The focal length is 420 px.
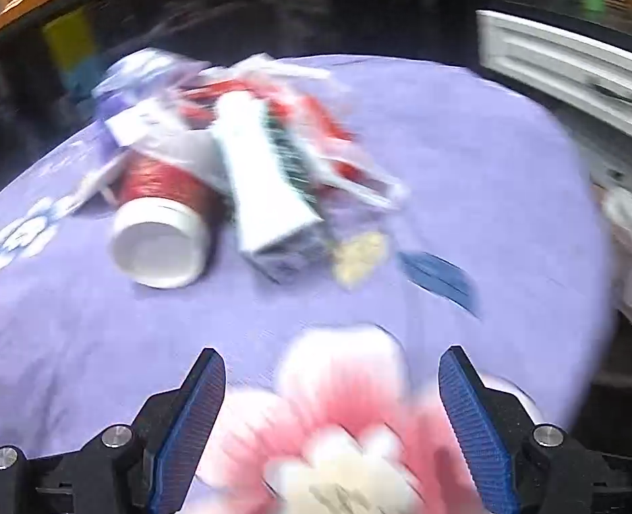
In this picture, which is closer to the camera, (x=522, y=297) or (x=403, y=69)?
(x=522, y=297)

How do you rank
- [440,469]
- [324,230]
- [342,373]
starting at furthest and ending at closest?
[324,230] → [342,373] → [440,469]

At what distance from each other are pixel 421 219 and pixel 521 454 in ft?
0.689

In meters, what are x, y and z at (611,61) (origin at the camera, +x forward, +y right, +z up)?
(0.515, 0.501, 0.332)

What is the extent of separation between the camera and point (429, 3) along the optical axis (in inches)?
54.17

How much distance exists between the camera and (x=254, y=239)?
0.216 m

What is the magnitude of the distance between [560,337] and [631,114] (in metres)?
0.606

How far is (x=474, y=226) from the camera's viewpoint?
0.251 m

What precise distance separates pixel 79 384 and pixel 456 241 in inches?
9.89

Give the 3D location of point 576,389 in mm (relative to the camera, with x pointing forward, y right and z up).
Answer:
(159, 121, -63)

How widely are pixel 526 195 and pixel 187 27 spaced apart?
184.5 cm

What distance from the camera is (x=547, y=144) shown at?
0.995 ft

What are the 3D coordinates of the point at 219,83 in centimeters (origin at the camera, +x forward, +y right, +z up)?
(31.6, -8.1, 14.3)

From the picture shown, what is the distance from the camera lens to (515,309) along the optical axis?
199 millimetres

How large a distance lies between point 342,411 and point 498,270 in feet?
0.388

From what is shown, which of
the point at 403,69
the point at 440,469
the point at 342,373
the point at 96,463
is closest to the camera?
the point at 96,463

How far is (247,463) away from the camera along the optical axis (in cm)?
16.9

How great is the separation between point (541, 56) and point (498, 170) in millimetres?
603

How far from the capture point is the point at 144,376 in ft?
0.710

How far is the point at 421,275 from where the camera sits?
0.232 meters

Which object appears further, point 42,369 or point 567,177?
point 567,177

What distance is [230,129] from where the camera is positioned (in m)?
0.261

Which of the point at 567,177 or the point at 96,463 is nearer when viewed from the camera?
the point at 96,463
